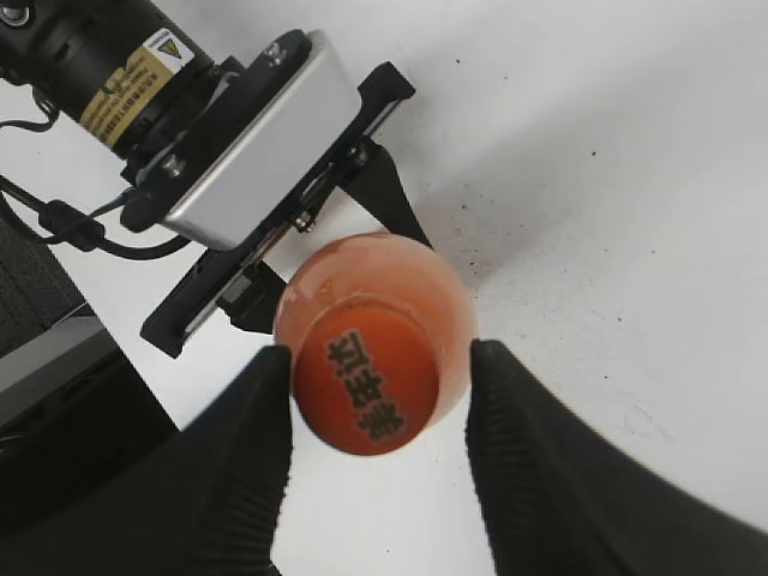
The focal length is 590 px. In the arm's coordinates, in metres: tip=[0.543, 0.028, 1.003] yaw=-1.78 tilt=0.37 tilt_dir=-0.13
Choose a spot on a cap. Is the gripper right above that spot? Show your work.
Cap: at (366, 382)
Going straight down, the gripper lands at: (380, 389)
Offset right in the image ≈ -0.003 m
Offset up in the image ≈ 0.003 m
Image right, in the arm's axes = (cos(yaw), sin(yaw)) = (cos(-1.78), sin(-1.78)) = (-0.208, -0.978)
Image up, in the arm's axes = (-sin(yaw), cos(yaw)) = (0.978, -0.208)
Move = offset right · image right + offset up · image up = -0.003 · (-0.208, -0.978) + 0.003 · (0.978, -0.208) = (0.004, 0.002) m
New position = tip + move = (0.543, 0.028) + (0.004, 0.002) = (0.547, 0.030) m
Length of the move = √(0.004² + 0.002²) = 0.004 m
Lined up (within 0.02 m)? 0.004 < 0.02, so yes
